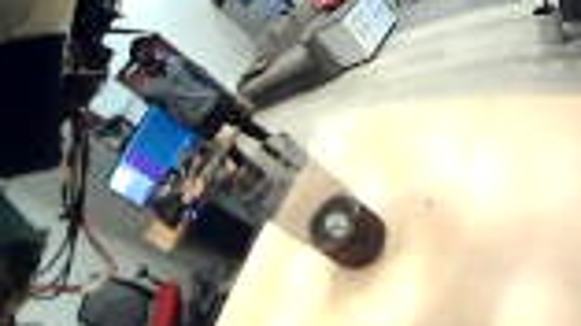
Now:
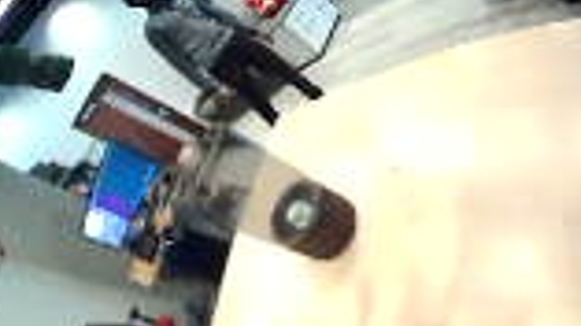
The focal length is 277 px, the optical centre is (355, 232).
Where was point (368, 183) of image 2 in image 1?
[402, 206]
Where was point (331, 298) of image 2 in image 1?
[349, 304]
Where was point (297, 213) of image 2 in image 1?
[335, 223]
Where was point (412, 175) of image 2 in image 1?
[445, 209]
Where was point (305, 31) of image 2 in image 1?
[360, 32]
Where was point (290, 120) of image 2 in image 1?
[336, 126]
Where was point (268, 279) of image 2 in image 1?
[290, 273]
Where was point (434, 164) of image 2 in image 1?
[467, 204]
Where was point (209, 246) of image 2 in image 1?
[229, 224]
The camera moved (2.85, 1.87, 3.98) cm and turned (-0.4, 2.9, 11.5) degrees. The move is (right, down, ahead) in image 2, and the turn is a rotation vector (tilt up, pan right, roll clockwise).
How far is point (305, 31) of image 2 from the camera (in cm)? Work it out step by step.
Same point in image 1: (360, 32)
Lens distortion: too large to triangulate
Estimated depth ≈ 228.8 cm
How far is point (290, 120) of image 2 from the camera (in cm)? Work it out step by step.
Same point in image 1: (336, 126)
Lens distortion: too large to triangulate
Estimated depth ≈ 75.0 cm
